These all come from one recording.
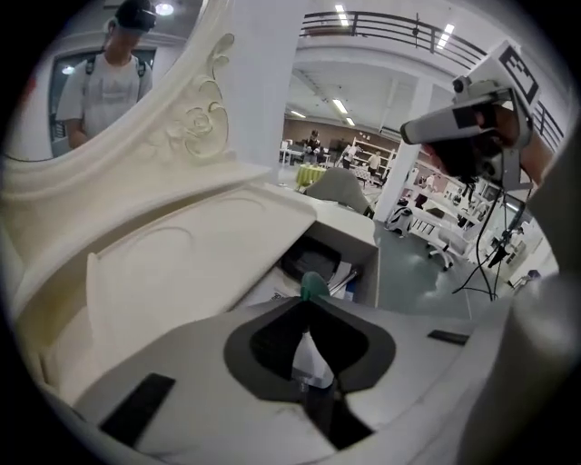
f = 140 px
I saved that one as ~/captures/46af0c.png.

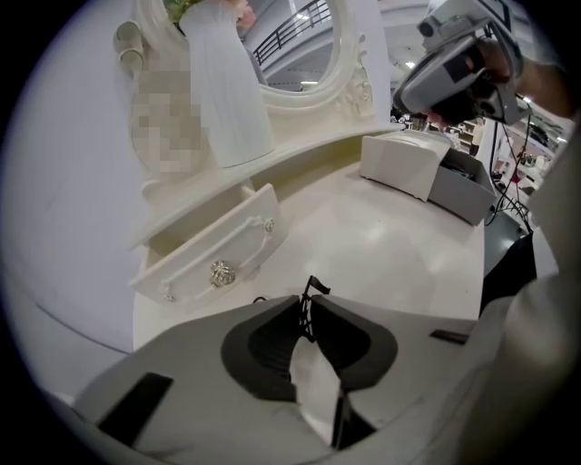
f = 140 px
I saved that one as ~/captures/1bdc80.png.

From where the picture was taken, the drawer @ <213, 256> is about 11.1 cm away.
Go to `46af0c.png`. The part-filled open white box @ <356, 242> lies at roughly 17.7 cm from the camera.
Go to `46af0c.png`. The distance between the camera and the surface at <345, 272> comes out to 18.0 cm.
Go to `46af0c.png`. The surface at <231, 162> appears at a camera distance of 32.6 cm.
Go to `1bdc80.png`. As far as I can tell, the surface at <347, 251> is 15.4 cm from the camera.
